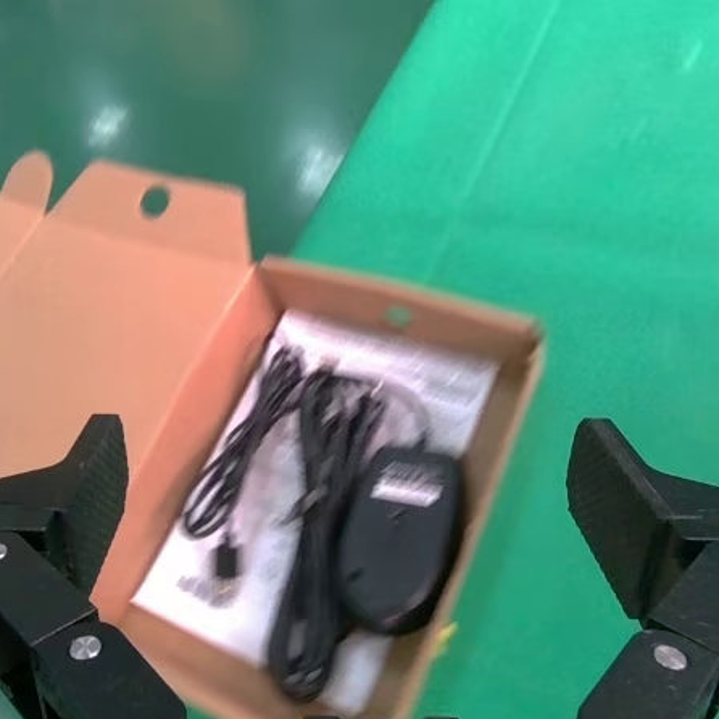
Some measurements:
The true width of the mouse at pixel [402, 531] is 5.9cm.
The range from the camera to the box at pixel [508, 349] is 40.2cm.
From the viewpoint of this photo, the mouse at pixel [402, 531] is 35.9cm away.
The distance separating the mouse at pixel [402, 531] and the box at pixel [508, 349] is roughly 12.5cm.
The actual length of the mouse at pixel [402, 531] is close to 10.0cm.
